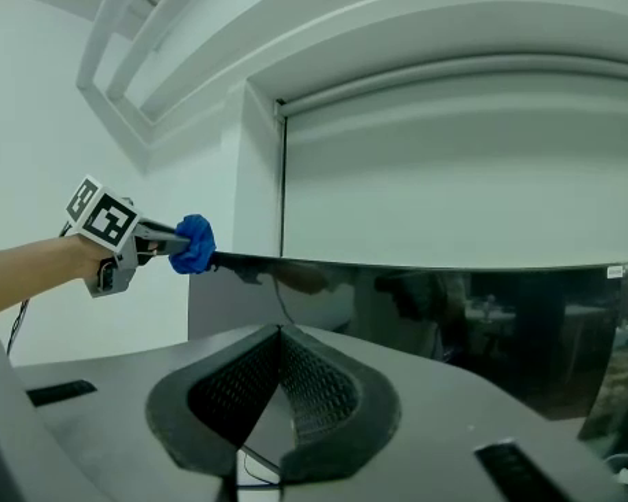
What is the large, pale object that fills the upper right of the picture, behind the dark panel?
A roller blind
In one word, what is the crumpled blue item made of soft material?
Cloth
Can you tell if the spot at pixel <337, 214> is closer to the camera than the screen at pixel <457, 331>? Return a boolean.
False
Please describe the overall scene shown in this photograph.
The photograph shows an indoor space with pale walls, viewed from just behind a gripper with dark, textured fingers. On the left, a person's arm extends into view with a second gripping device that bears black-and-white square markers. A wide, glossy dark panel reflects the room, and a pale roller blind hangs behind it.
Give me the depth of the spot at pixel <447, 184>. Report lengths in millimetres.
It's 501 mm away.
